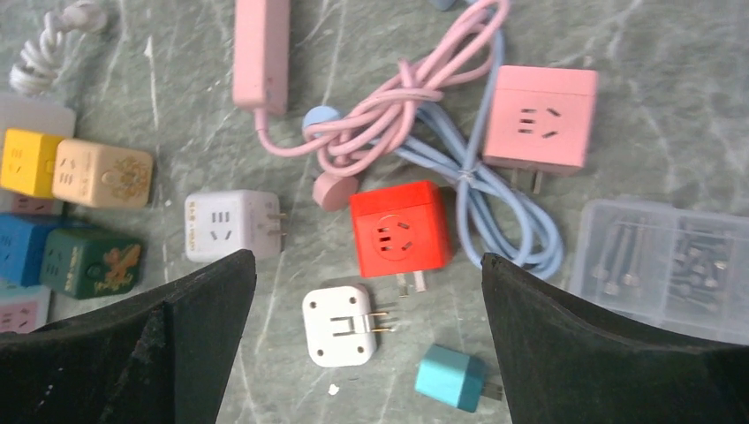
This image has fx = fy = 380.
- Of the two objects the blue plug cube near (450, 375) and the white adapter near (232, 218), which is at the greater distance from the gripper's fingertips?
- The white adapter
- Imagine sliding the blue plug cube near (450, 375) to where the yellow plug near (29, 150) is: how far left/right, up/down and forward/back does it go, by the camera's axes? No need to be exact.
- 15 inches left, 7 inches up and 3 inches forward
